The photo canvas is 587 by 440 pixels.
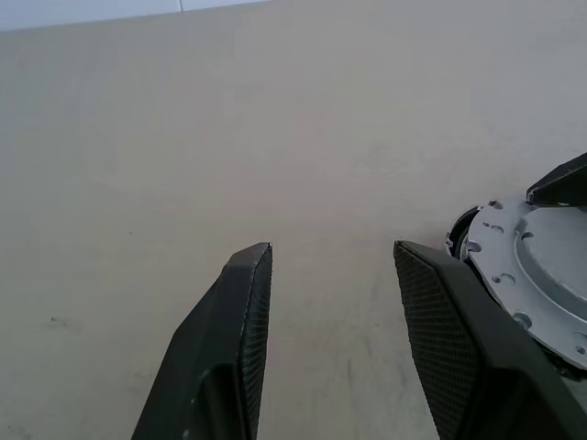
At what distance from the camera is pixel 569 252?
0.145 m

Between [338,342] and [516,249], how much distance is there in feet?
0.284

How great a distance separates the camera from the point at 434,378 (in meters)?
0.074

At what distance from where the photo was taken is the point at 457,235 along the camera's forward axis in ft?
0.612

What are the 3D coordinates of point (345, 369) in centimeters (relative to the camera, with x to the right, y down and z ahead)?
(2.2, 6.4, 15.8)

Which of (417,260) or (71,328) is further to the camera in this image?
(71,328)

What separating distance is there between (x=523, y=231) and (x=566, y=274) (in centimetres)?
2.5

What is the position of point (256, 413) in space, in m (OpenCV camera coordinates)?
(-0.008, 0.038, 0.072)

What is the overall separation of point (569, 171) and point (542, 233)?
3.4 centimetres

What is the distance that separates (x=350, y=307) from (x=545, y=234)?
0.091 metres

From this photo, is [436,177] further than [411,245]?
Yes

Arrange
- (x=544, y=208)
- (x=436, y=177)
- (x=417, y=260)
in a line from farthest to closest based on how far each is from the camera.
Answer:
(x=436, y=177) → (x=544, y=208) → (x=417, y=260)

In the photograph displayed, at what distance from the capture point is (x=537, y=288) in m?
0.141

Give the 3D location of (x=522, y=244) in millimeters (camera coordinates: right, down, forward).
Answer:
(96, 9, 151)

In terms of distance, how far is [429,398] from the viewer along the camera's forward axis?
3.07 inches

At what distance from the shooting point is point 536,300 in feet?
0.451

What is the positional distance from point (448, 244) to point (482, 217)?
24 mm

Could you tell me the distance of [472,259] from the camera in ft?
0.489

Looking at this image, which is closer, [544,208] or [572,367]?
[572,367]

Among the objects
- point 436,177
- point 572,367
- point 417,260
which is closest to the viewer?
point 417,260

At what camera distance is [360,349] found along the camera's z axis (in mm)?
165

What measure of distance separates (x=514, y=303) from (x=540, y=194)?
0.205 feet

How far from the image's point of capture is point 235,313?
0.218 ft
